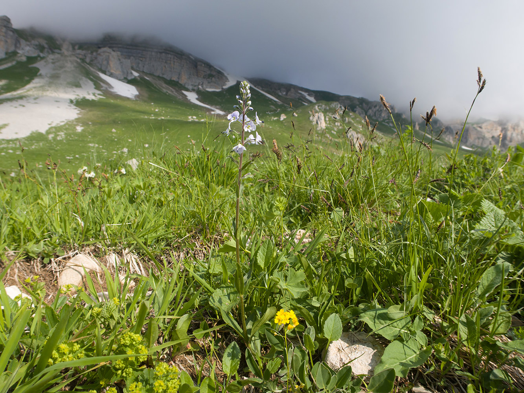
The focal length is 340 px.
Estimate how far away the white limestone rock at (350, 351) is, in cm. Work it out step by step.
Edges: (326, 353), (382, 353)
True size ≈ 7.5 cm
Size in pixels = 382 − 326 = 56 px
Depth = focal length × true size ÷ size in pixels = 340 × 7.5 ÷ 56 = 45.5 cm
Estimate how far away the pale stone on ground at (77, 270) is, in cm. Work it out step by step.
Edges: (58, 285), (95, 261)
True size ≈ 7.6 cm
Size in pixels = √((95 − 58)² + (285 − 261)²) = 44 px
Depth = focal length × true size ÷ size in pixels = 340 × 7.6 ÷ 44 = 58.7 cm
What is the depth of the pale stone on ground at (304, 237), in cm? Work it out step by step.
Edges: (293, 237), (312, 237)
True size ≈ 3.9 cm
Size in pixels = 312 − 293 = 19 px
Depth = focal length × true size ÷ size in pixels = 340 × 3.9 ÷ 19 = 69.8 cm
